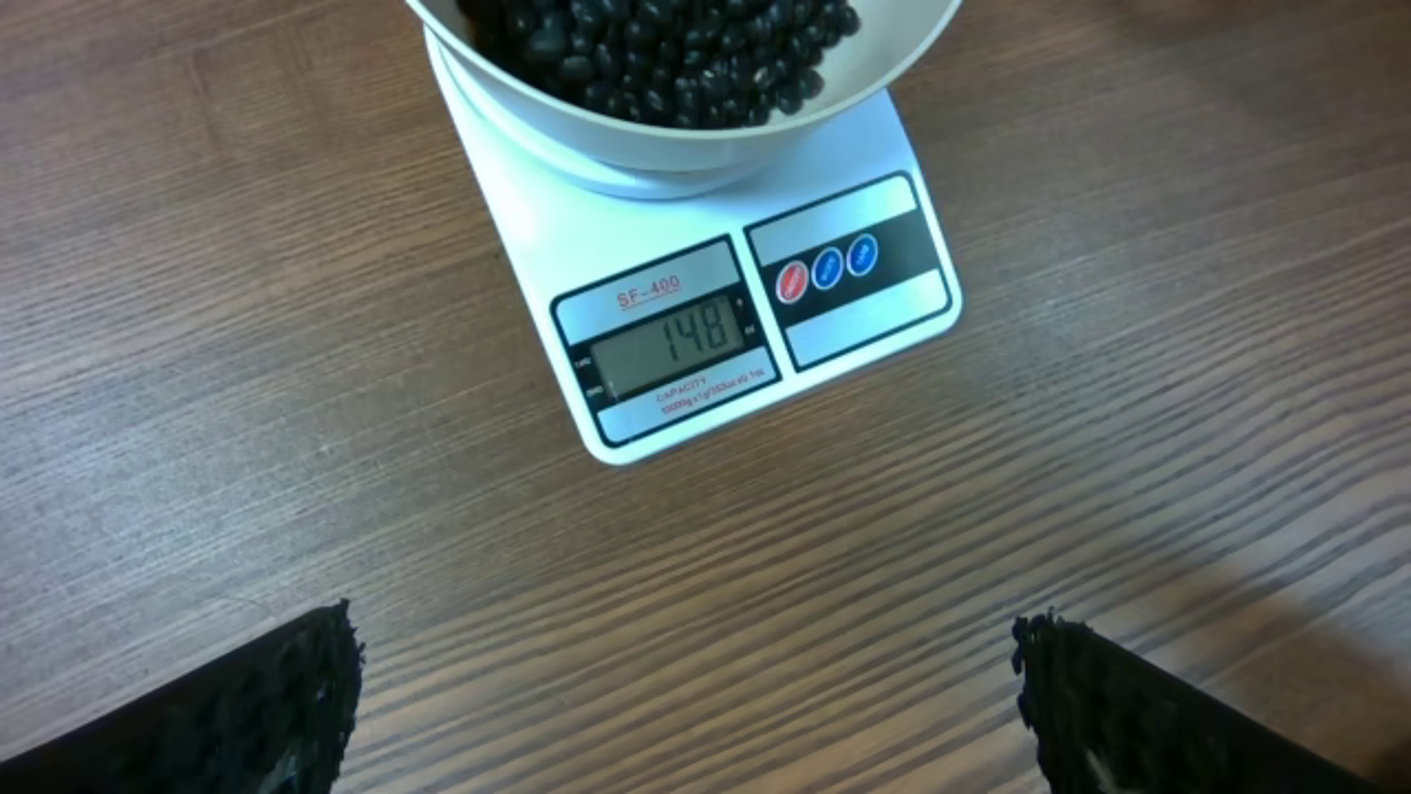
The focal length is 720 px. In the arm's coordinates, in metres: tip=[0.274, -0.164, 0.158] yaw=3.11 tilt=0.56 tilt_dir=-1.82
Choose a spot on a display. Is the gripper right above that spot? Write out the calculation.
Display: at (688, 338)
Where the gripper would land: (643, 533)
Error right in the picture: about 0.015 m
Error up in the picture: about 0.070 m
Picture right, in the arm's axes = (cos(yaw), sin(yaw)) = (cos(3.11), sin(3.11)) = (-1.000, 0.032)
Picture up, in the arm's axes = (-sin(yaw), cos(yaw)) = (-0.032, -1.000)
Move = error right * picture right + error up * picture up = 0.015 * (-1.000, 0.032) + 0.070 * (-0.032, -1.000) = (-0.017, -0.070) m
New position = tip + move = (0.274, -0.164) + (-0.017, -0.070) = (0.257, -0.234) m
Length of the move = sqrt((-0.017)^2 + (-0.070)^2) = 0.072 m
Lined up (within 0.02 m)? 0.072 >= 0.02, so no
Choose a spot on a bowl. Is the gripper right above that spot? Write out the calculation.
Bowl: at (673, 155)
Where the gripper would land: (643, 533)
Error right in the picture: about 0.003 m
Error up in the picture: about 0.105 m
Picture right, in the arm's axes = (cos(yaw), sin(yaw)) = (cos(3.11), sin(3.11)) = (-1.000, 0.032)
Picture up, in the arm's axes = (-sin(yaw), cos(yaw)) = (-0.032, -1.000)
Move = error right * picture right + error up * picture up = 0.003 * (-1.000, 0.032) + 0.105 * (-0.032, -1.000) = (-0.006, -0.105) m
New position = tip + move = (0.274, -0.164) + (-0.006, -0.105) = (0.268, -0.269) m
Length of the move = sqrt((-0.006)^2 + (-0.105)^2) = 0.105 m
Lined up (within 0.02 m)? 0.105 >= 0.02, so no
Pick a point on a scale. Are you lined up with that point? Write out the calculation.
Scale: at (722, 296)
Where the gripper would land: (643, 533)
Error right in the picture: about 0.025 m
Error up in the picture: about 0.085 m
Picture right, in the arm's axes = (cos(yaw), sin(yaw)) = (cos(3.11), sin(3.11)) = (-1.000, 0.032)
Picture up, in the arm's axes = (-sin(yaw), cos(yaw)) = (-0.032, -1.000)
Move = error right * picture right + error up * picture up = 0.025 * (-1.000, 0.032) + 0.085 * (-0.032, -1.000) = (-0.028, -0.084) m
New position = tip + move = (0.274, -0.164) + (-0.028, -0.084) = (0.246, -0.248) m
Length of the move = sqrt((-0.028)^2 + (-0.084)^2) = 0.089 m
Lined up (within 0.02 m)? 0.089 >= 0.02, so no
